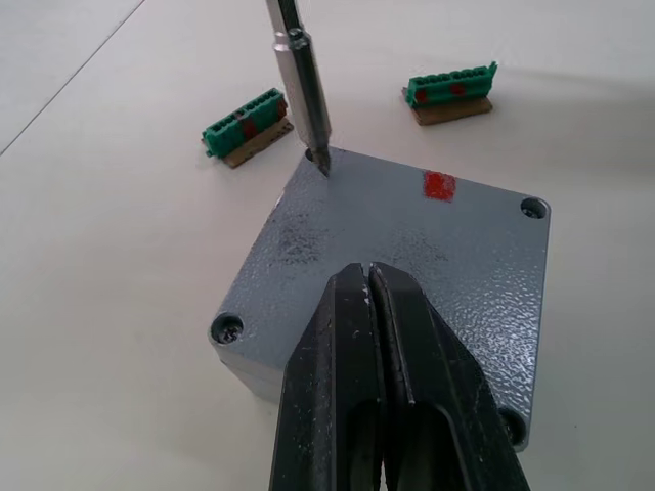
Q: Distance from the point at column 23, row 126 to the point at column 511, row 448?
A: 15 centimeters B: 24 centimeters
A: B
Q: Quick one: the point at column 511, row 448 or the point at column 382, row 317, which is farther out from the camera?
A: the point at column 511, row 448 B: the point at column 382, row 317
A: B
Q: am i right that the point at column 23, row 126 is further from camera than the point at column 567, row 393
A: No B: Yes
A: B
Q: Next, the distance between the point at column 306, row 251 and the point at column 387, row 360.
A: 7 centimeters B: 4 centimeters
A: B
